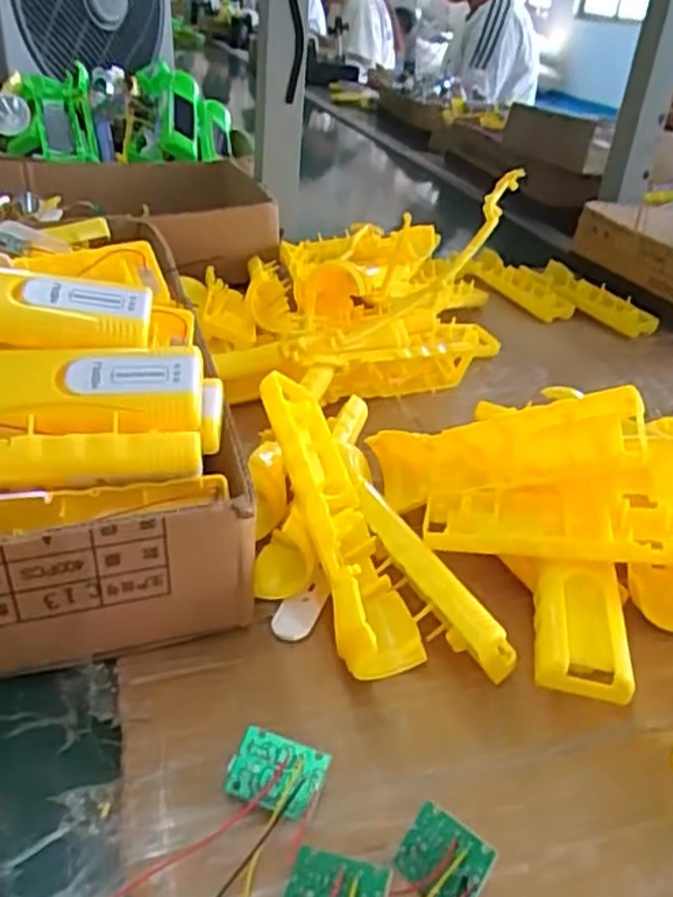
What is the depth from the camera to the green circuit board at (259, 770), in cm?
30.0
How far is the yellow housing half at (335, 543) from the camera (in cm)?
38.4
